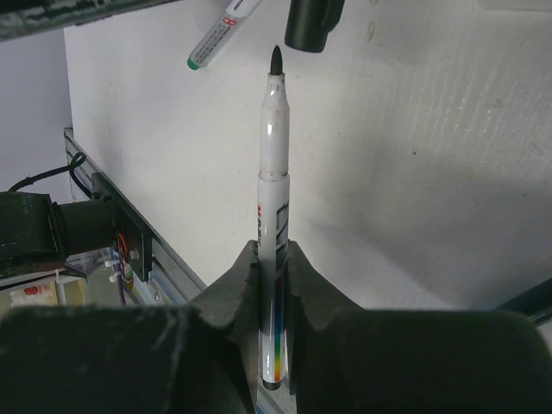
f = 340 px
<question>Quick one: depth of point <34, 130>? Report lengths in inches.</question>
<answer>About 23 inches</answer>
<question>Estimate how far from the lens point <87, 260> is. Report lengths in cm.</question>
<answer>About 66 centimetres</answer>
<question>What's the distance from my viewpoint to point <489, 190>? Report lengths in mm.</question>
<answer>About 106 millimetres</answer>
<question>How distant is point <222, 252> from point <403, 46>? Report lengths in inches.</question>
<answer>About 7 inches</answer>
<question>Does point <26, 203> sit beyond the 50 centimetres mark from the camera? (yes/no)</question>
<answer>No</answer>
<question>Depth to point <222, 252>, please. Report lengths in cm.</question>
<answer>About 24 centimetres</answer>
